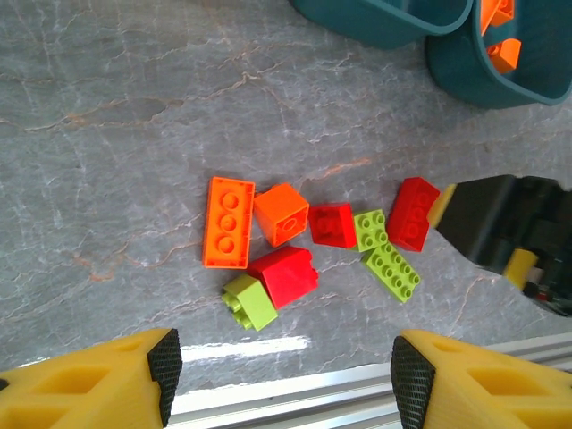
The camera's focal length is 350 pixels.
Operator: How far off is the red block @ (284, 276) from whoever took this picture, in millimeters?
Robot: 252 millimeters.
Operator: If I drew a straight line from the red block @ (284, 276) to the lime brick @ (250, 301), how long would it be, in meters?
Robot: 0.030 meters.
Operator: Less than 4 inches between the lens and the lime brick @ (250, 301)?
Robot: Nope.
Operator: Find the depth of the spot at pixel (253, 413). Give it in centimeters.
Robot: 27.8 centimeters.
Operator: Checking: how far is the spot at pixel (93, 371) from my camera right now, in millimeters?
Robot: 69 millimeters.
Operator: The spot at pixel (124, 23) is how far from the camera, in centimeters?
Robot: 23.3 centimeters.
